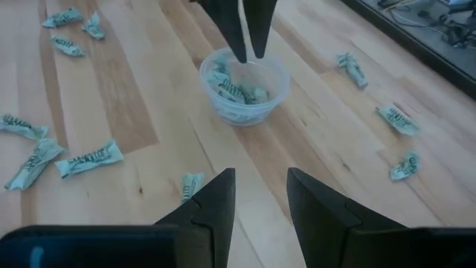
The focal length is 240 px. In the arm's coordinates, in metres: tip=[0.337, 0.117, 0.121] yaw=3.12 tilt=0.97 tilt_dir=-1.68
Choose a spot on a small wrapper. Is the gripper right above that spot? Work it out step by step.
Small wrapper: at (108, 155)
Where the gripper would land: (231, 241)
Error right in the image ≈ -0.131 m
Error up in the image ≈ 0.077 m
Image right, in the arm's axes = (cos(yaw), sin(yaw)) = (cos(3.12), sin(3.12)) = (-1.000, 0.022)
Image up, in the arm's axes = (-sin(yaw), cos(yaw)) = (-0.022, -1.000)
Move = error right × image right + error up × image up = -0.131 × (-1.000, 0.022) + 0.077 × (-0.022, -1.000) = (0.129, -0.080) m
New position = tip + move = (0.337, 0.117) + (0.129, -0.080) = (0.466, 0.037) m
Length of the move = √(0.129² + (-0.080)²) = 0.152 m
Lined up (within 0.02 m)? 0.152 ≥ 0.02, so no
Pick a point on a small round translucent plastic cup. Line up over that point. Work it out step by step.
Small round translucent plastic cup: at (263, 71)
Where the gripper would land: (231, 241)
Error right in the image ≈ 0.036 m
Error up in the image ≈ 0.206 m
Image right, in the arm's axes = (cos(yaw), sin(yaw)) = (cos(3.12), sin(3.12)) = (-1.000, 0.022)
Image up, in the arm's axes = (-sin(yaw), cos(yaw)) = (-0.022, -1.000)
Move = error right × image right + error up × image up = 0.036 × (-1.000, 0.022) + 0.206 × (-0.022, -1.000) = (-0.041, -0.205) m
New position = tip + move = (0.337, 0.117) + (-0.041, -0.205) = (0.296, -0.088) m
Length of the move = √((-0.041)² + (-0.205)²) = 0.209 m
Lined up to begin with (within 0.02 m)? 0.209 ≥ 0.02, so no
